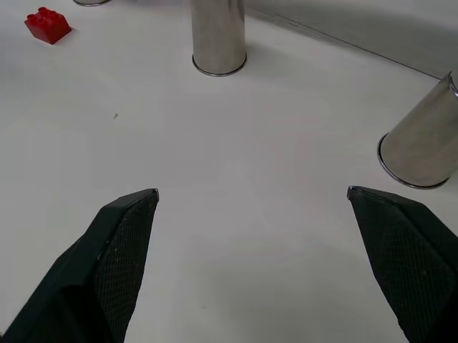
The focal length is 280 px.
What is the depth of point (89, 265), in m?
0.059
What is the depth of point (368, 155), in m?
0.241
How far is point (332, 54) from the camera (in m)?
0.309
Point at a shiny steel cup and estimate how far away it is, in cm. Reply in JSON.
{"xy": [218, 19], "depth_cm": 25.3}
